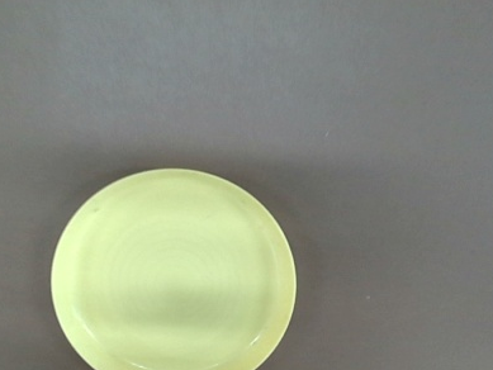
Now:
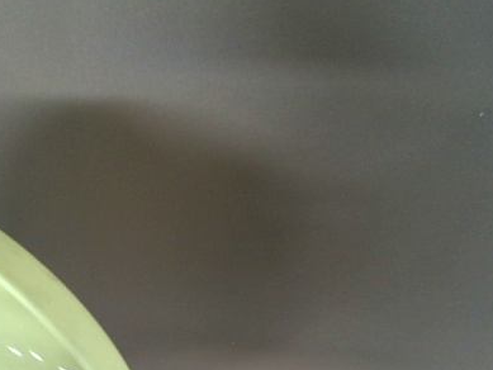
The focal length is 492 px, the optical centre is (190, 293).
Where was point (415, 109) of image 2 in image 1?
[286, 128]
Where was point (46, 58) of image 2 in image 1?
[29, 79]
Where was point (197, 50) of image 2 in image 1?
[142, 80]
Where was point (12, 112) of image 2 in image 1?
out of view
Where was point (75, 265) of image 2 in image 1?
[31, 249]
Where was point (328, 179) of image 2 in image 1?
[232, 176]
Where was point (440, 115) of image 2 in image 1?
[301, 133]
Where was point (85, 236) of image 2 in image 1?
[43, 222]
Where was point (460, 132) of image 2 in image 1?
[315, 145]
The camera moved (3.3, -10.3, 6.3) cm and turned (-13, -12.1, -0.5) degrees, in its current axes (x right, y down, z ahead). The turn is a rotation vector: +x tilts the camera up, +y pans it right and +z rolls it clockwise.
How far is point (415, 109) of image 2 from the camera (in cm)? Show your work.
Match in image 1: (286, 128)
Lens distortion: small
Corrected for the turn = (286, 128) rotated by (13, 12.1, 0.5) degrees = (422, -26)
Disparity in y = -26 - 109 = -135 px
Pixels from centre = -26 - 293 = -319 px
Depth = (focal length * move down - pixels from centre * move ahead) / disparity = (492 * (-10.3) - (-319) * 6.3) / (-135) = (-5067.6 - (-2009.7)) / (-135) = -3057.9 / (-135) = 22.7 cm
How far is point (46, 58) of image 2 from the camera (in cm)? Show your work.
Match in image 1: (29, 79)
Lens distortion: small
Corrected for the turn = (29, 79) rotated by (13, 12.1, 0.5) degrees = (127, -57)
Disparity in y = -57 - 58 = -115 px
Pixels from centre = -57 - 293 = -350 px
Depth = (focal length * move down - pixels from centre * move ahead) / disparity = (492 * (-10.3) - (-350) * 6.3) / (-115) = (-5067.6 - (-2205)) / (-115) = -2862.6 / (-115) = 24.9 cm
